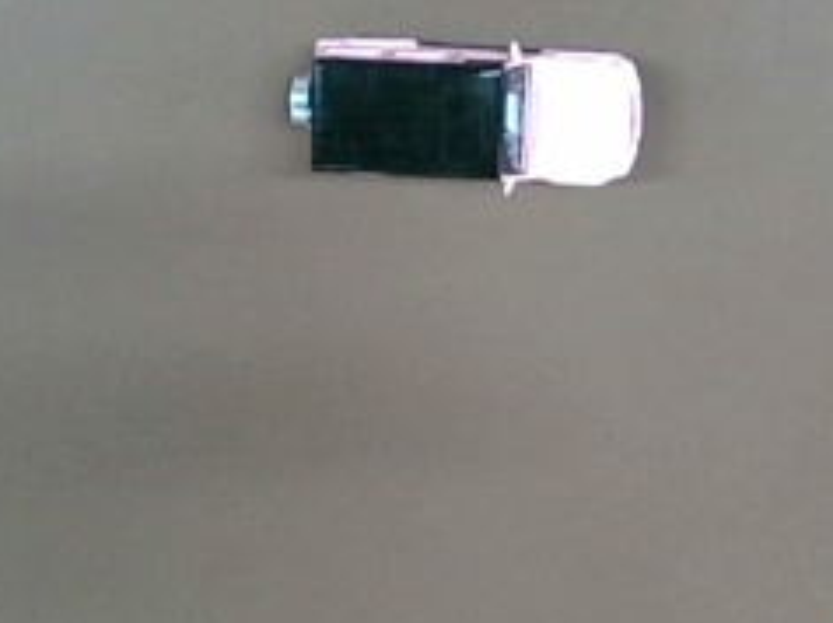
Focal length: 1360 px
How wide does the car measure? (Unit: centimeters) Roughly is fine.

5 centimetres

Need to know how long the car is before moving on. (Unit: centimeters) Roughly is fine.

13 centimetres

